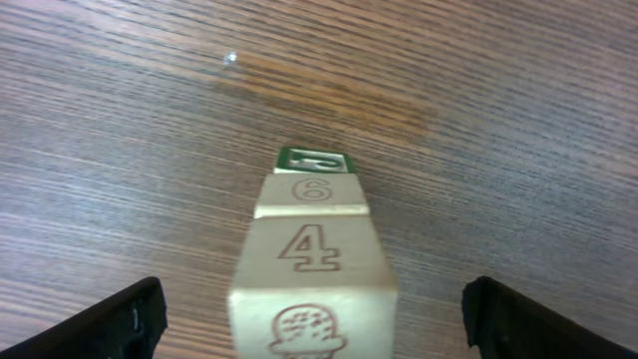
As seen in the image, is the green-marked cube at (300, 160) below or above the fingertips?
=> Above.
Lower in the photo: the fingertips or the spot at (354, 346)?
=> The spot at (354, 346).
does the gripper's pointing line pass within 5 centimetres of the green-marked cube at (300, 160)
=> yes
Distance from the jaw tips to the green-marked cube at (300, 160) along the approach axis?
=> 4.5 centimetres forward.
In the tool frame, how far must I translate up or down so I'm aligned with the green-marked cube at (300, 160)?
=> 2.4 centimetres up.
